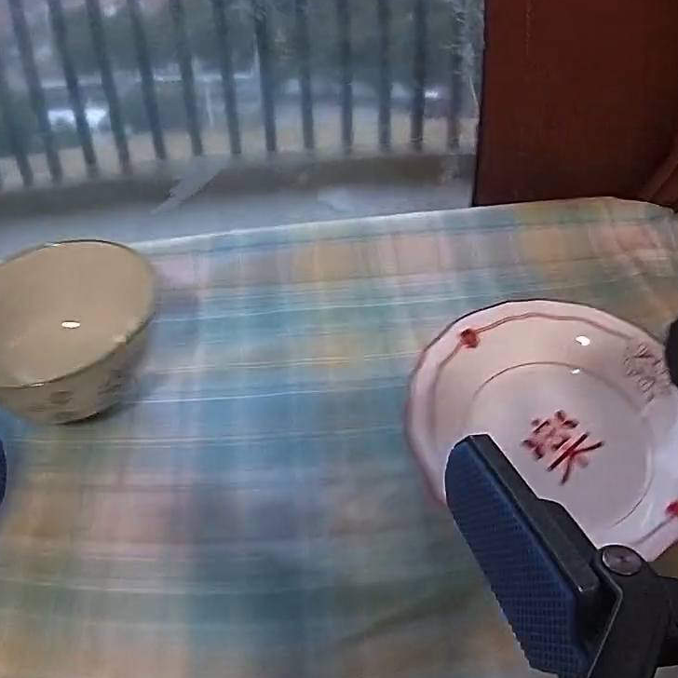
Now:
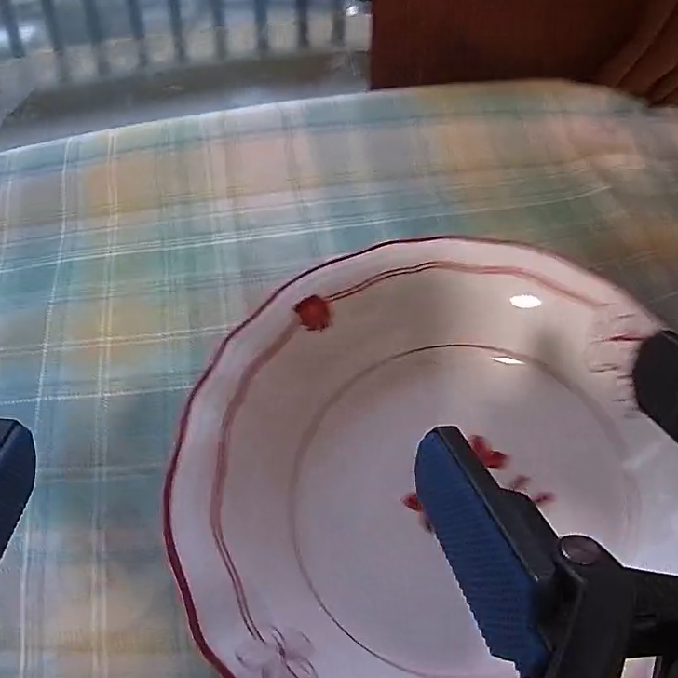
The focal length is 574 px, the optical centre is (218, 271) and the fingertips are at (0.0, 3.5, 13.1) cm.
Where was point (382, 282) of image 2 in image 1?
[505, 323]
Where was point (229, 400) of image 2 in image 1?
[432, 383]
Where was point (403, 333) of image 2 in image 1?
[516, 354]
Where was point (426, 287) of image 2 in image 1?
[529, 327]
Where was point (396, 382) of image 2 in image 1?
[513, 382]
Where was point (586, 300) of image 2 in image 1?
[623, 336]
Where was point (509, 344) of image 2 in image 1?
[576, 362]
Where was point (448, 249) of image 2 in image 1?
[542, 305]
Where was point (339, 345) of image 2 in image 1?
[483, 358]
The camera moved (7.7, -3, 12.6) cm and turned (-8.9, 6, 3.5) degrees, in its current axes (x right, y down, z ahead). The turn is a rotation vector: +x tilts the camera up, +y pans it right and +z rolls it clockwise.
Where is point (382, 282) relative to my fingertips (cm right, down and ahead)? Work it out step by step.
Same point in image 1: (505, 323)
Lens distortion: too large to triangulate
Depth by eye ≈ 18.5 cm
Right of the camera = (x - centre x) * depth / focal length = (382 - 218) * 18.5 / 574 = 5.3 cm
Down from the camera = (y - centre y) * depth / focal length = (282 - 271) * 18.5 / 574 = 0.4 cm
Offset = (right, down, depth) - fingertips = (5.3, 0.4, 18.5) - (0.0, 3.5, 13.1) = (5.3, -3.1, 5.4) cm
If I closed now, would that point be between the fingertips? no
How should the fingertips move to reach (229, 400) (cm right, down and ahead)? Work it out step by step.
Same point in image 1: (432, 383)
Lens distortion: too large to triangulate
Depth by eye ≈ 16.0 cm
Right of the camera = (x - centre x) * depth / focal length = (229 - 218) * 16.0 / 574 = 0.3 cm
Down from the camera = (y - centre y) * depth / focal length = (400 - 271) * 16.0 / 574 = 3.6 cm
Offset = (right, down, depth) - fingertips = (0.3, 3.6, 16.0) - (0.0, 3.5, 13.1) = (0.3, 0.1, 2.9) cm
If I closed now, would that point be between the fingertips? no
